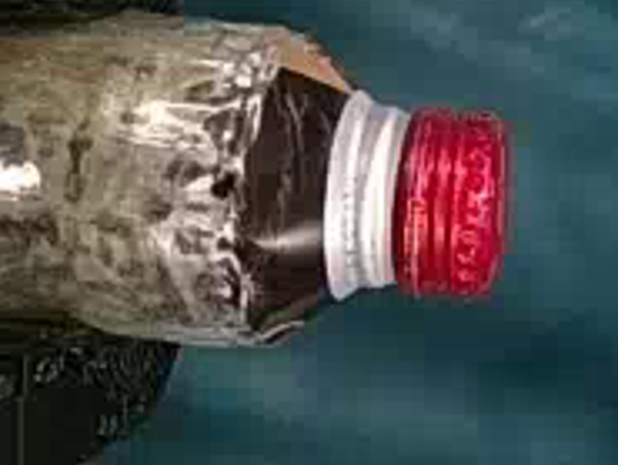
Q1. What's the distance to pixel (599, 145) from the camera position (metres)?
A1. about 0.318 m

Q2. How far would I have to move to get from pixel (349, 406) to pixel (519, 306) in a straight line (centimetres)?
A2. about 8.7 cm

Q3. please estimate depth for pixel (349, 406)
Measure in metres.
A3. about 0.322 m

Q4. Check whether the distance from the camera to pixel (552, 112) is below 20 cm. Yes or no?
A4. no

